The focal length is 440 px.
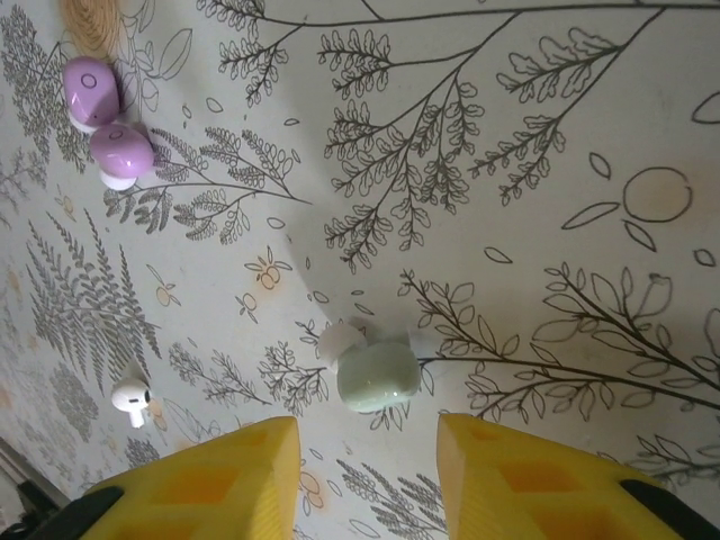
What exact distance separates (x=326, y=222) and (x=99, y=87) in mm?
92

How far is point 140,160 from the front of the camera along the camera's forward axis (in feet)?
0.450

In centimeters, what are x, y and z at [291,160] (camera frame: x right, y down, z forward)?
(-1.8, -2.7, 11.0)

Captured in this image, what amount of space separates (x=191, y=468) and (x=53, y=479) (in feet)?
1.353

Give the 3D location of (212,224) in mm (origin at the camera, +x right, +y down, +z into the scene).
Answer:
(-47, -14, 137)

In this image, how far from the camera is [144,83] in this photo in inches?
5.39

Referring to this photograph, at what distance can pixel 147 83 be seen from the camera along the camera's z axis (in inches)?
5.34

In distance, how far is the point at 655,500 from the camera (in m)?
0.059

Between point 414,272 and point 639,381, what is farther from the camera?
point 414,272

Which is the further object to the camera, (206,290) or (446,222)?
(206,290)

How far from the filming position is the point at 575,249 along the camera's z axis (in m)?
0.077

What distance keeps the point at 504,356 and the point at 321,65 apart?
0.244ft

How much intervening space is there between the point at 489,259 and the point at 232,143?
3.05 inches

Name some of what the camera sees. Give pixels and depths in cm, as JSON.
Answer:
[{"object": "white stemmed earbud", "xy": [132, 399], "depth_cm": 19.4}]

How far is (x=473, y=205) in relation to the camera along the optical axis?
8.6 centimetres

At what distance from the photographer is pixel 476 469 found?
0.222ft

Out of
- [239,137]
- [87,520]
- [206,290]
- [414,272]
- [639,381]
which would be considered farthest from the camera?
[206,290]

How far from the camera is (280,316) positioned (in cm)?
13.0
